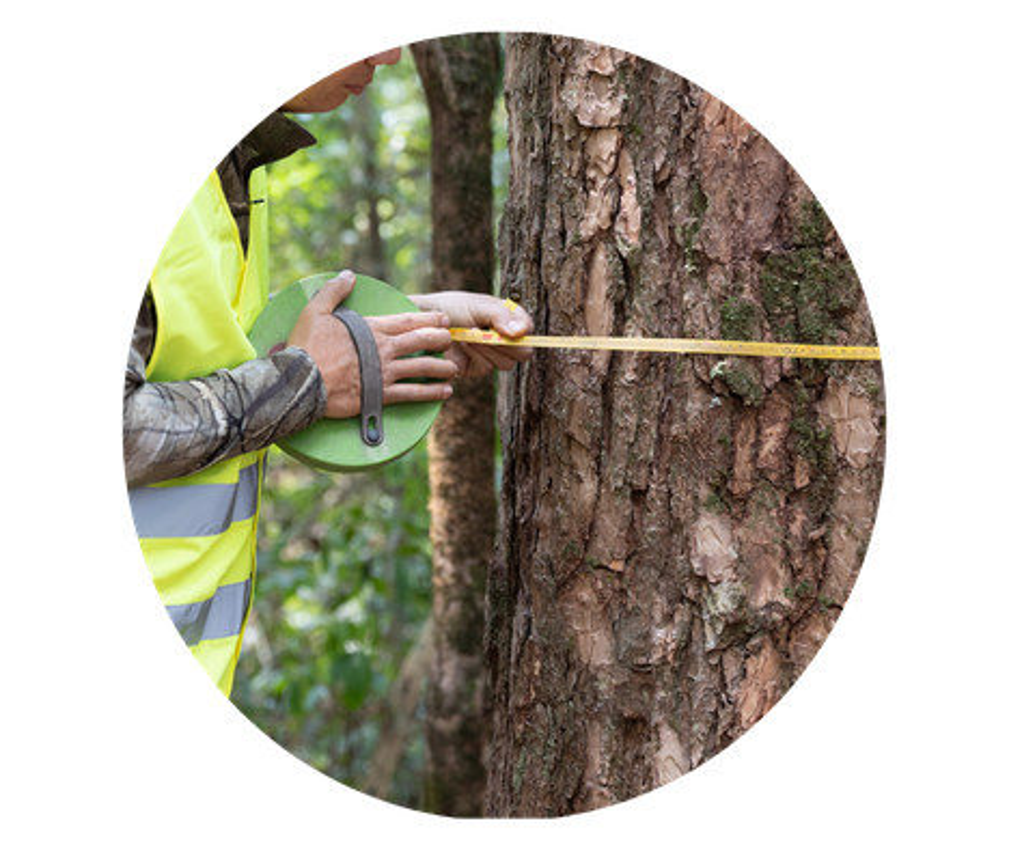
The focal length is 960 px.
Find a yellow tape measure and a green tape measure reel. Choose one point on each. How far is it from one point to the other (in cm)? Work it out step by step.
Yellow tape measure: pixel (669, 343), depth ≈ 108.8 cm
Green tape measure reel: pixel (348, 432), depth ≈ 116.4 cm
Offset in the image plane ≈ 38.9 cm
Depth offset = 116.4 − 108.8 = 7.6 cm
Total distance = √(offset in the image plane² + depth offset²) = √(38.9² + 7.6²) = 39.6 cm
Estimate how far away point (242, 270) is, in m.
1.21
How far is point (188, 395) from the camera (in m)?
1.05
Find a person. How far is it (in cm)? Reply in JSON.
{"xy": [251, 395], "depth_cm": 108.5}
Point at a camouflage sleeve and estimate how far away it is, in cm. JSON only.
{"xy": [210, 410], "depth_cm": 106.1}
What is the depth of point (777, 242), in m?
1.11
